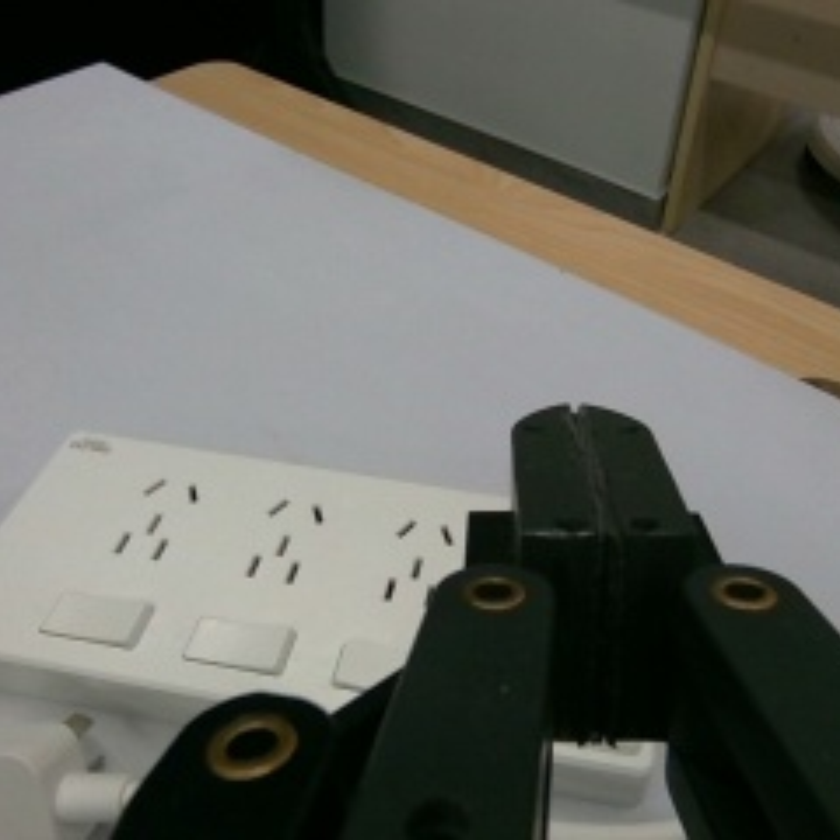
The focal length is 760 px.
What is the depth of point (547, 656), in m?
0.063
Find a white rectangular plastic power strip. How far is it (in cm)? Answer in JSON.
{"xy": [187, 579], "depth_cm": 23.3}
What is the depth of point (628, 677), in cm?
8.1
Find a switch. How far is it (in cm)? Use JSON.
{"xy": [239, 645], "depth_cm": 21.8}
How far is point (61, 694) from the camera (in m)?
0.223
